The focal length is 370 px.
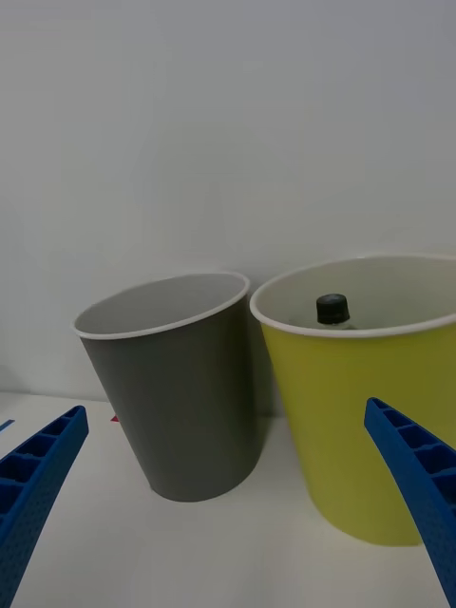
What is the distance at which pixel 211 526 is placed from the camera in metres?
0.40

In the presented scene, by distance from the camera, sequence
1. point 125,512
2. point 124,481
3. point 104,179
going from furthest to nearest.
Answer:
1. point 104,179
2. point 124,481
3. point 125,512

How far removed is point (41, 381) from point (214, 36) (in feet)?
2.26

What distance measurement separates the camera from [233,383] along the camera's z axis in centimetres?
40.0

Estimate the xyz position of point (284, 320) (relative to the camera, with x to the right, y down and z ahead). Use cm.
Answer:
(6.0, 1.6, 38.4)

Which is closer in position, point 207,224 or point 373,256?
point 373,256

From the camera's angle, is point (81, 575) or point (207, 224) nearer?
point (81, 575)

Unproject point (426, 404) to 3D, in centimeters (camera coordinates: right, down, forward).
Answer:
(15.0, 7.5, 27.8)

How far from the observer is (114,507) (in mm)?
446

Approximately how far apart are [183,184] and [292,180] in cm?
14.2

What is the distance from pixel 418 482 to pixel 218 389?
296mm

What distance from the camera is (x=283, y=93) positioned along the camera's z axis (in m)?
0.38

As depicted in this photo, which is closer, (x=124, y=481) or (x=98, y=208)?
(x=124, y=481)

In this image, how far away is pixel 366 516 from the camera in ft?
1.10

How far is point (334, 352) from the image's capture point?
26.5 cm

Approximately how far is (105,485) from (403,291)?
43.5 centimetres

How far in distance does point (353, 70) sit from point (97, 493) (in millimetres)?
558

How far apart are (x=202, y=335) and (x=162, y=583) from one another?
23.6 cm

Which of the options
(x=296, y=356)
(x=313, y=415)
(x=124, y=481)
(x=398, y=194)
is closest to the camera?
(x=296, y=356)

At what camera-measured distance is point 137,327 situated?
496 millimetres

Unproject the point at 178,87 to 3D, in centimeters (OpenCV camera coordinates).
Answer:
(-5.7, -25.3, 43.1)

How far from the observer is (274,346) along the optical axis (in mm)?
315

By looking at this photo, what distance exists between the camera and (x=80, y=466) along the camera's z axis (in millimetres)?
531
